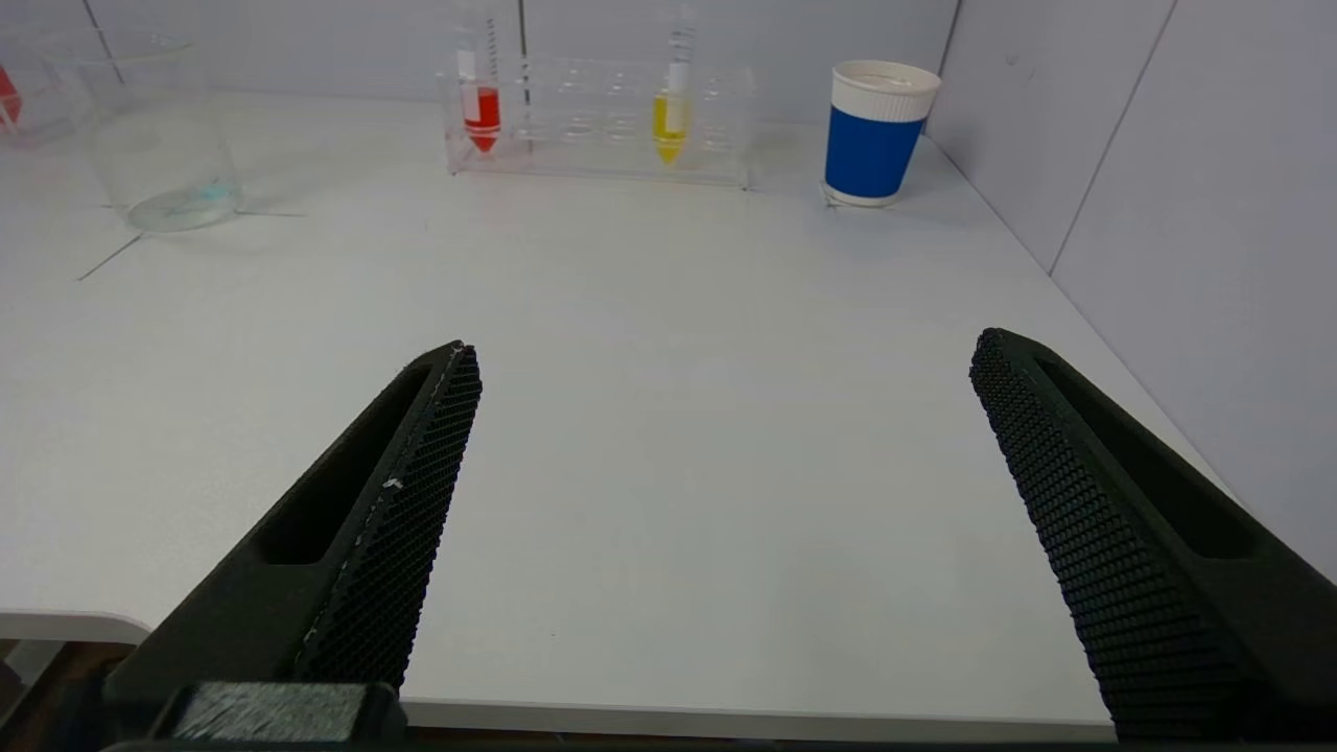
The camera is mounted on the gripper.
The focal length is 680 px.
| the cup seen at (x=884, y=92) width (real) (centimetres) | 6.3 |
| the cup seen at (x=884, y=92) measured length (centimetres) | 11.1 |
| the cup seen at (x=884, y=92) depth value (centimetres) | 46.1 |
